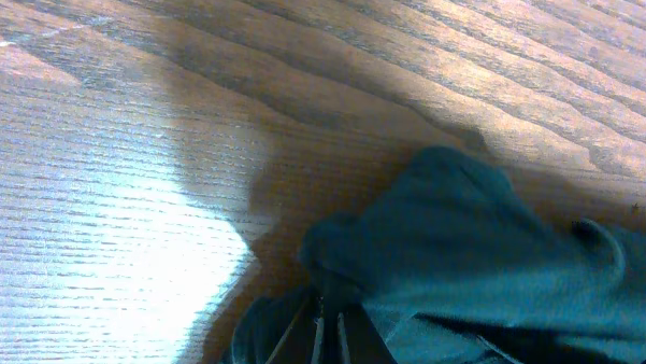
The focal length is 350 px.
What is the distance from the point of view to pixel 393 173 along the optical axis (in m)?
0.161

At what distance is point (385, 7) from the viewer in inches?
5.60

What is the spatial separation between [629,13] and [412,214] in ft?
0.492

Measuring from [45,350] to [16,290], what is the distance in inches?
1.13

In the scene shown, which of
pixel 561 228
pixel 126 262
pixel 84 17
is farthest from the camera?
pixel 561 228

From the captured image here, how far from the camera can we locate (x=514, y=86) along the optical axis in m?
0.166

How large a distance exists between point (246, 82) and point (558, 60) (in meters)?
0.149

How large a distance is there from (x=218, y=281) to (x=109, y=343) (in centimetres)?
5.2

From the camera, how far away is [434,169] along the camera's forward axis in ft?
0.523

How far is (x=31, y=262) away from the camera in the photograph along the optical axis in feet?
0.432

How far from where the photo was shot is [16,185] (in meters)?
0.125

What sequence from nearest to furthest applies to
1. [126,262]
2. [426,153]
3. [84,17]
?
[84,17], [126,262], [426,153]

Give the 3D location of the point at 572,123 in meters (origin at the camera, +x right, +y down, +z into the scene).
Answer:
(0.130, -0.031, 0.180)

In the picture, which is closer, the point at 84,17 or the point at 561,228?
the point at 84,17

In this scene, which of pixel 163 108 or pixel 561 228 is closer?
pixel 163 108

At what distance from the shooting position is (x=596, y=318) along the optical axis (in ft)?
0.646

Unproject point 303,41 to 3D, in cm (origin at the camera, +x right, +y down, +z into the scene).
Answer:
(-0.8, -5.5, 13.8)

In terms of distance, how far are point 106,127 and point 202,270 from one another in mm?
68

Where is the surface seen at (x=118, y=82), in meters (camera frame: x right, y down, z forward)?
(-0.073, -0.036, 0.125)

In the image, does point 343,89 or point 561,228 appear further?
point 561,228

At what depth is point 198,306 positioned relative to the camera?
15.3cm

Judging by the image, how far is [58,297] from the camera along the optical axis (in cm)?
13.7

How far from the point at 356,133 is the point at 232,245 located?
0.072m
